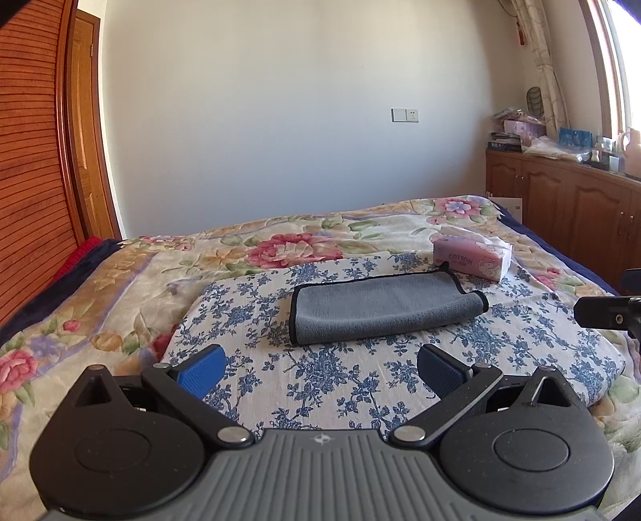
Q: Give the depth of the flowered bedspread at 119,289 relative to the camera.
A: approximately 61 cm
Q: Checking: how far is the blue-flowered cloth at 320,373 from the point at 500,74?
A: approximately 223 cm
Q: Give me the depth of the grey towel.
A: approximately 47 cm
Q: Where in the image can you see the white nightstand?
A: not in view
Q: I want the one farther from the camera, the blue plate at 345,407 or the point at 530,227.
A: not visible
